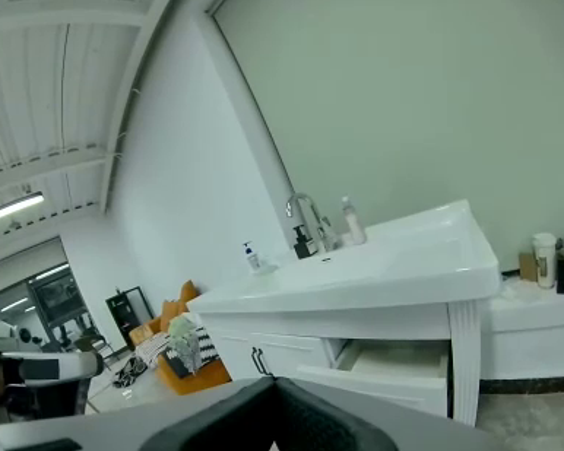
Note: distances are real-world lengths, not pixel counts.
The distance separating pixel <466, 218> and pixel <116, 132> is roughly 309.9 centimeters.
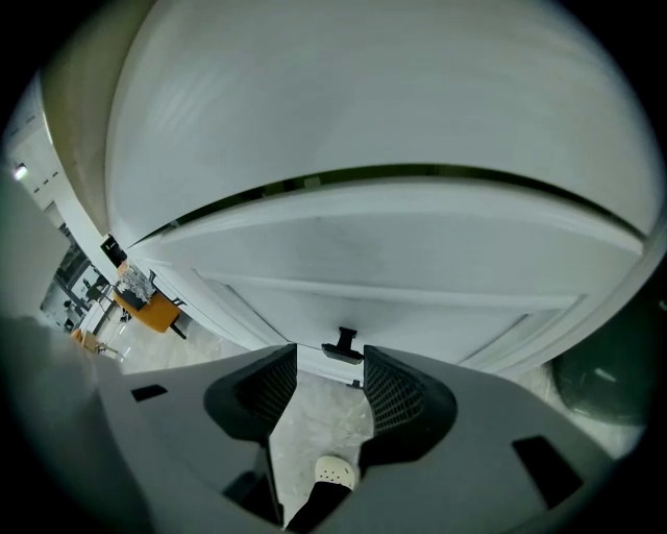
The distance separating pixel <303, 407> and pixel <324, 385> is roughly 11.6 centimeters.
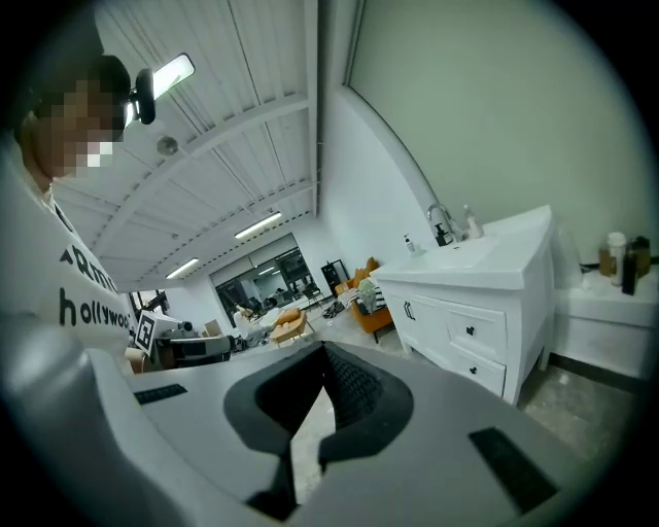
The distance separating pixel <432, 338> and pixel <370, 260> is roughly 160.8 centimeters.
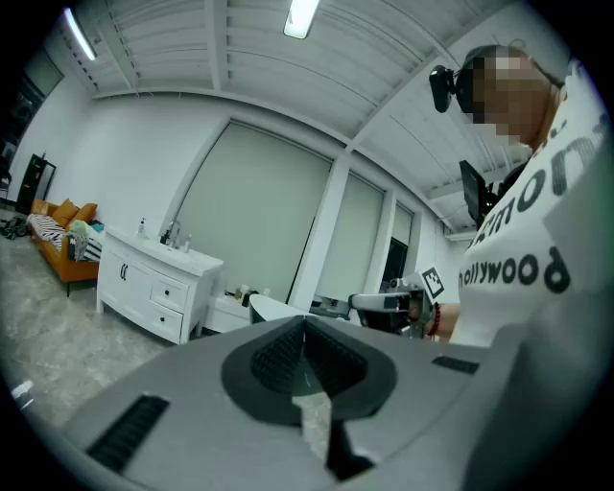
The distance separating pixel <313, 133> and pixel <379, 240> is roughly 178.9 centimeters.
